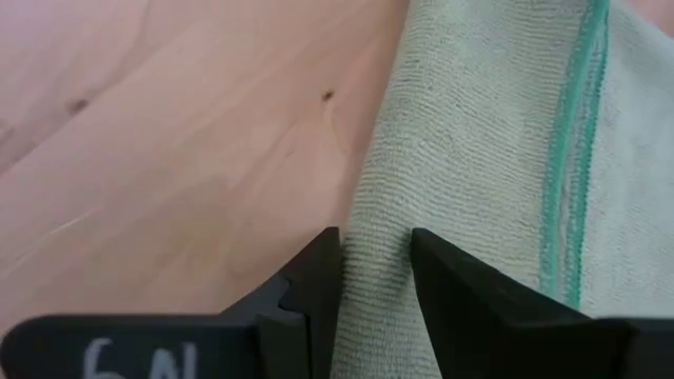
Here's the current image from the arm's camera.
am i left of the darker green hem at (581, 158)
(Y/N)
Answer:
Y.
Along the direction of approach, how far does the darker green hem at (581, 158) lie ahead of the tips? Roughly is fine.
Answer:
Roughly 0.04 m.
